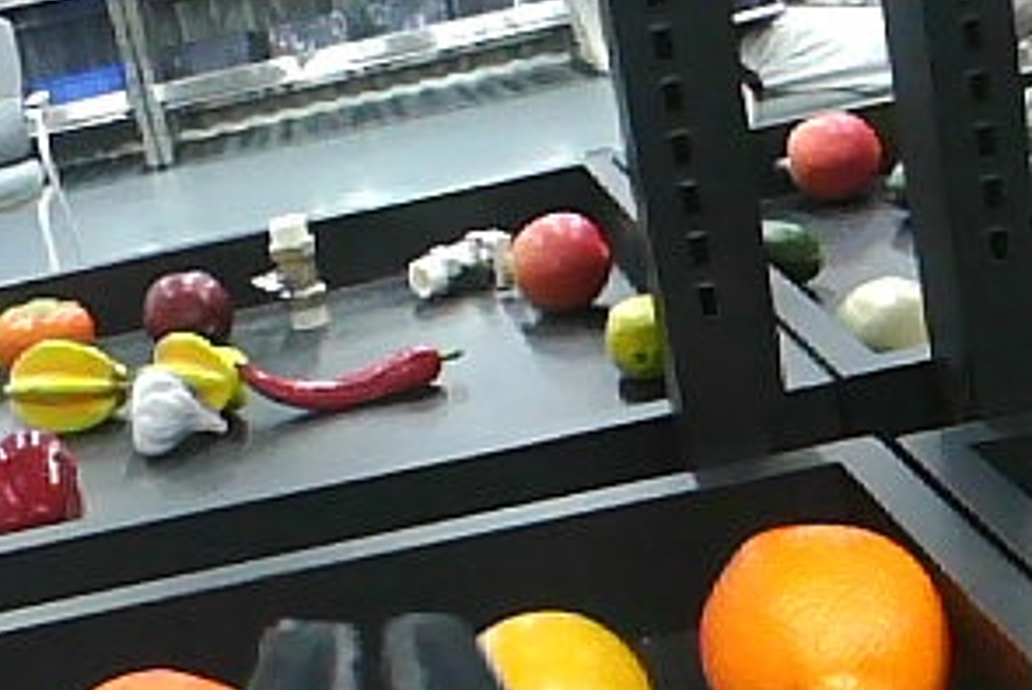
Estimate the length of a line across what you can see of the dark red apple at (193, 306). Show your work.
Actual size ≈ 7.3 cm
Opposite edges: (145, 306), (232, 306)
Apparent size = 232 - 145 = 87 px
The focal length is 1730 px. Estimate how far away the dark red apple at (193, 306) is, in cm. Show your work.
Distance = focal length × actual size / apparent size = 1730 × 7.3 / 87 = 145.2 cm
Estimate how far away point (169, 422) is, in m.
1.217
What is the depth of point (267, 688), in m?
0.106
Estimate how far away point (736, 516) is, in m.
0.805
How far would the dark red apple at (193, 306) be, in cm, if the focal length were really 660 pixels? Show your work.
Distance = focal length × actual size / apparent size = 660 × 7.3 / 87 = 55.4 cm
